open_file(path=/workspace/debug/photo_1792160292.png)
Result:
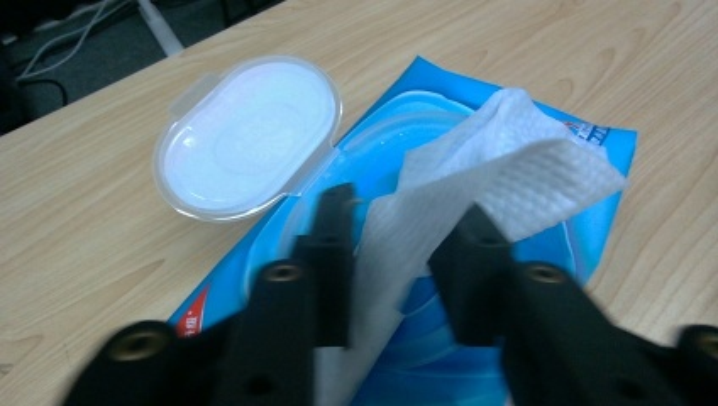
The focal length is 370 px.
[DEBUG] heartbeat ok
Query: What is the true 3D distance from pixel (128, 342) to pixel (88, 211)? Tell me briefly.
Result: Straight line: 9 inches.
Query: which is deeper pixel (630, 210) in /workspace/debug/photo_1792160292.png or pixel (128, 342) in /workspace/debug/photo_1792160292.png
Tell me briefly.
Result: Pixel (630, 210) in /workspace/debug/photo_1792160292.png is further away.
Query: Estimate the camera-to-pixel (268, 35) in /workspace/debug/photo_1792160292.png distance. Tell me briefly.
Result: Around 13 inches.
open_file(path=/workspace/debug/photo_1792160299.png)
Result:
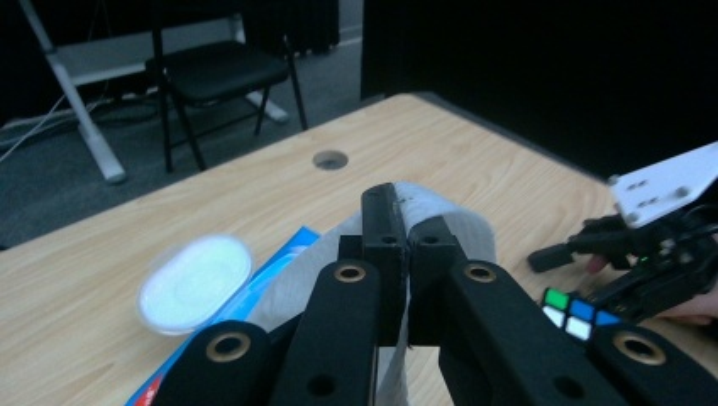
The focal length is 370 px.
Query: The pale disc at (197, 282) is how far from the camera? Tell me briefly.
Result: It's 11 inches away.
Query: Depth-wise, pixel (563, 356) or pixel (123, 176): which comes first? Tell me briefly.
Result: The nearer one is pixel (563, 356).
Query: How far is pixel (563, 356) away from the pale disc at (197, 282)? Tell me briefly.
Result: The distance is about 11 inches.
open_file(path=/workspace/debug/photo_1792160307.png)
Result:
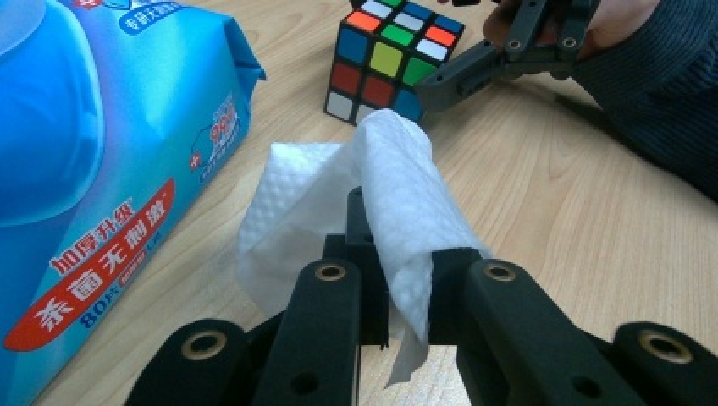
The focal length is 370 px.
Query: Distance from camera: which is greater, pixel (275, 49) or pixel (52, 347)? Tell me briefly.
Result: That's pixel (275, 49).
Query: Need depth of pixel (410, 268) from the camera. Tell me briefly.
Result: 3 inches from the camera.
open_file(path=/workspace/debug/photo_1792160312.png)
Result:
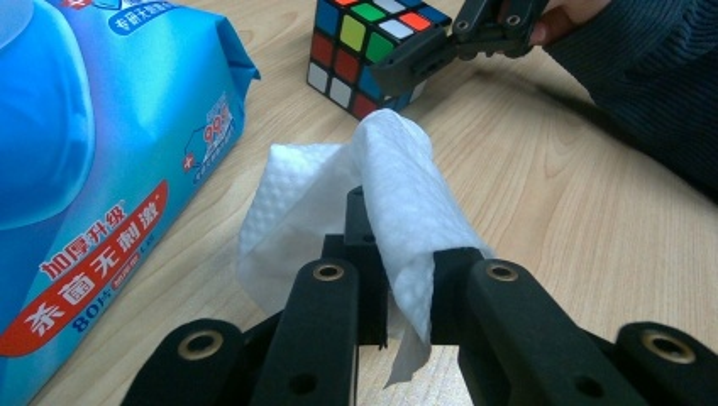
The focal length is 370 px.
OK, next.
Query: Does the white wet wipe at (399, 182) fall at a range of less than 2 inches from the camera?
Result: no
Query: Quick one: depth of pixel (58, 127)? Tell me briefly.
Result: 4 inches.
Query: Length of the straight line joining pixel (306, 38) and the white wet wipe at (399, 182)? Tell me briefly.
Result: I get 9 inches.
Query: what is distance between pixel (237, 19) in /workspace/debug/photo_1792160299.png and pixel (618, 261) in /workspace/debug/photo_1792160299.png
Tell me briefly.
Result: Best guess: 67 inches.
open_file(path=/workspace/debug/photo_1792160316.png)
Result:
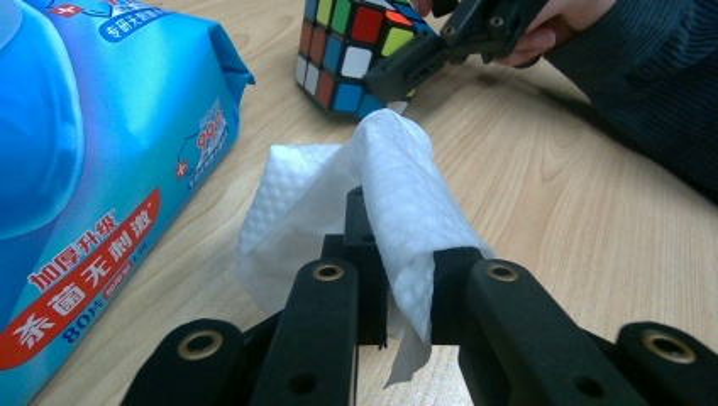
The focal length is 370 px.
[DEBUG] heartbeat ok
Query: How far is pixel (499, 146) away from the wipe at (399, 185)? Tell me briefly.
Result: Close to 7 inches.
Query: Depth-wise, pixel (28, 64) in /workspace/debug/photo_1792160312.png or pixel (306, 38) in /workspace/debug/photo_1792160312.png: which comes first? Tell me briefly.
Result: Looks like pixel (28, 64) in /workspace/debug/photo_1792160312.png.
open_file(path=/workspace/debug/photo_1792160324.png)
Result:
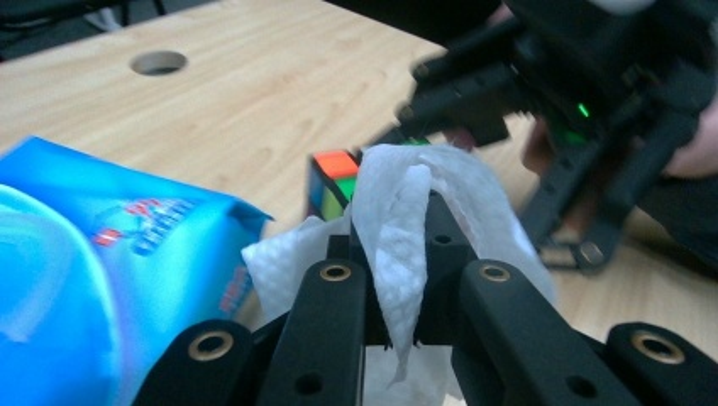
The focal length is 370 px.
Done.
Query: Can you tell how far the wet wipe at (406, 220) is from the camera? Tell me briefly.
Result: The depth is 3 inches.
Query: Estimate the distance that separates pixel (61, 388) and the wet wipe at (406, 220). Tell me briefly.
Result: I'd say 4 inches.
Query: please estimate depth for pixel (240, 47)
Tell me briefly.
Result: It's roughly 15 inches from the lens.
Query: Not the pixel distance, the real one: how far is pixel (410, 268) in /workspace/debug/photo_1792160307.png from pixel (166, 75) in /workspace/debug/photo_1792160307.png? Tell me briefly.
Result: 4 inches
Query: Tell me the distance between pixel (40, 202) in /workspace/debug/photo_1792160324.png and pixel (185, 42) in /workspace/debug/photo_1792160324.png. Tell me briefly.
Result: Close to 12 inches.
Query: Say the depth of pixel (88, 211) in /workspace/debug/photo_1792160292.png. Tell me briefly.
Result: The depth is 10 inches.
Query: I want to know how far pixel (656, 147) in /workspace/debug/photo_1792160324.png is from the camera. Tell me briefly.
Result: Somewhere near 4 inches.
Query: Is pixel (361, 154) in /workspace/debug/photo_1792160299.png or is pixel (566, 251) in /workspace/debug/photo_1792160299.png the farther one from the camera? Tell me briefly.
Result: That's pixel (361, 154) in /workspace/debug/photo_1792160299.png.
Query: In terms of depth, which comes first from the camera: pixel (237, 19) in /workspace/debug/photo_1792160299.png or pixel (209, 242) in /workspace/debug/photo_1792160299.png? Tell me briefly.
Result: That would be pixel (209, 242) in /workspace/debug/photo_1792160299.png.
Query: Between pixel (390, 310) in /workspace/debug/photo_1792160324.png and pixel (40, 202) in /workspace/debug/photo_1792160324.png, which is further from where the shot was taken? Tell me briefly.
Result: Pixel (40, 202) in /workspace/debug/photo_1792160324.png is further.
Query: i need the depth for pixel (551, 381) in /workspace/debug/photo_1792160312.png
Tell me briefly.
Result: Approximately 2 inches.
